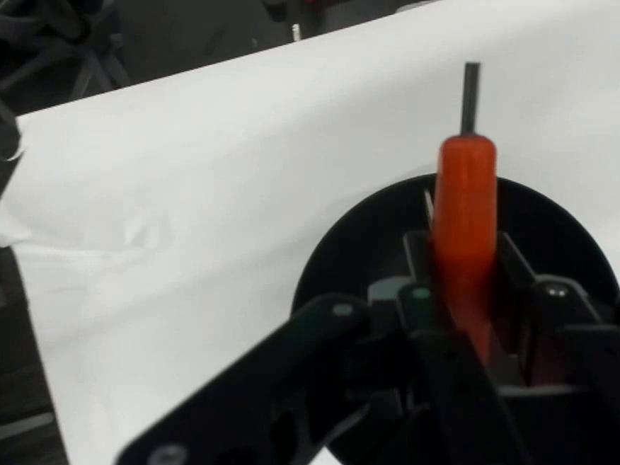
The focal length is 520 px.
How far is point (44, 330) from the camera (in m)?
0.401
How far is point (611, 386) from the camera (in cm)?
8.6
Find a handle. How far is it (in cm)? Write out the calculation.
Position in the image: (467, 190)
Edges: (433, 210), (497, 213)
Size in the image = √((497 − 433)² + (213 − 210)²) = 64 px
True size ≈ 1.8 cm
Depth = focal length × true size / size in the image = 520 × 1.8 / 64 = 14.6 cm
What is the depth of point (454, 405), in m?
0.082
